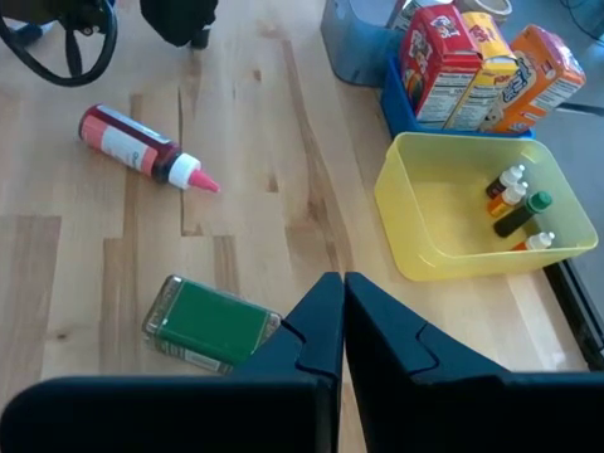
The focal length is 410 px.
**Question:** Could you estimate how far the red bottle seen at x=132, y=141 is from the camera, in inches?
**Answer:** Around 12.7 in.

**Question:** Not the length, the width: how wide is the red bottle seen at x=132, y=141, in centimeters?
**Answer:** Looks like 3.3 cm.

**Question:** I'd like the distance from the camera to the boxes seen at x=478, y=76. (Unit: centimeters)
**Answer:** 36.7 cm from the camera.

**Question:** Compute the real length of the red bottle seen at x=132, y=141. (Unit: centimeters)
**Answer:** Best guess, 11.9 cm.

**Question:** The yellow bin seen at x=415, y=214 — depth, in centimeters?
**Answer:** 33.1 cm from the camera.

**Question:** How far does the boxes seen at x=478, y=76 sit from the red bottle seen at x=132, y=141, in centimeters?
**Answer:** It's about 30.2 cm.

